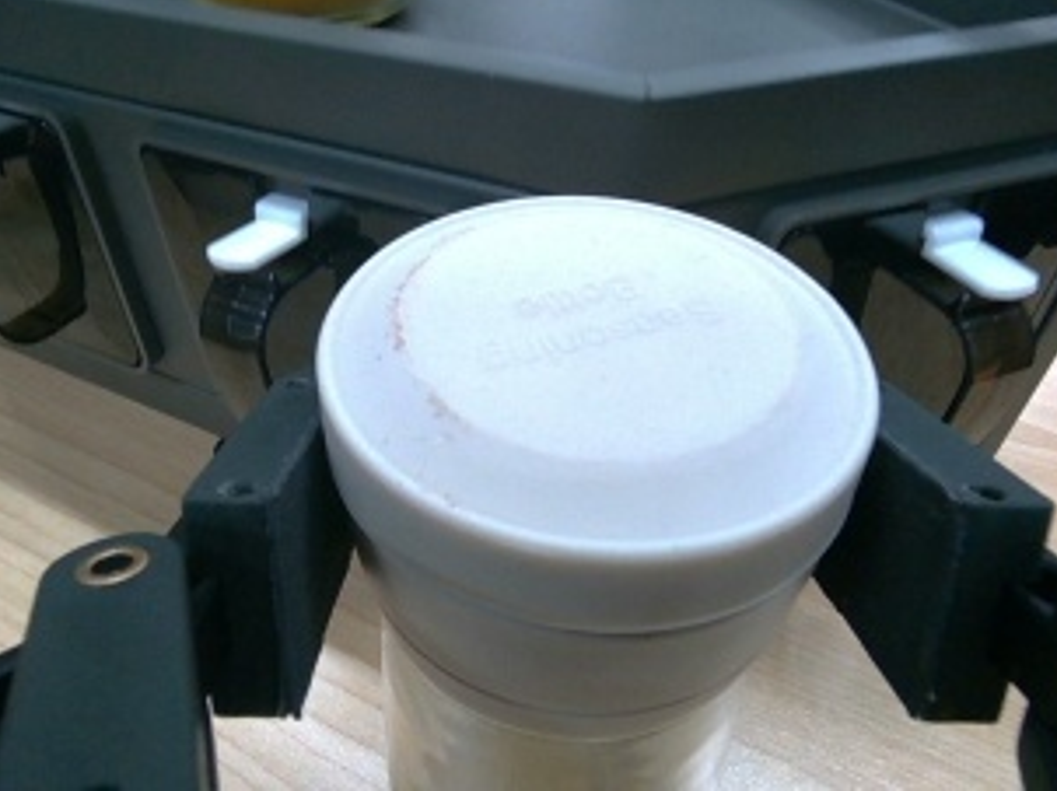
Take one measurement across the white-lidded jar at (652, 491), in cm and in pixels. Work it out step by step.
True span ≈ 4.7 cm
Edges: (341, 491), (848, 491)
Span in the image = 848 - 341 = 507 px
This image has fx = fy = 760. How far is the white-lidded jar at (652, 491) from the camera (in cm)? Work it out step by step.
Depth = focal length · true span / span in the image = 760 · 4.7 / 507 = 7.0 cm
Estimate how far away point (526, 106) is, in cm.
11.1
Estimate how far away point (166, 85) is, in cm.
14.1
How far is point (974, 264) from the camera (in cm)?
12.6
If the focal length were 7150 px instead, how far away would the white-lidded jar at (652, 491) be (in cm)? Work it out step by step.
Depth = focal length · true span / span in the image = 7150 · 4.7 / 507 = 66.3 cm
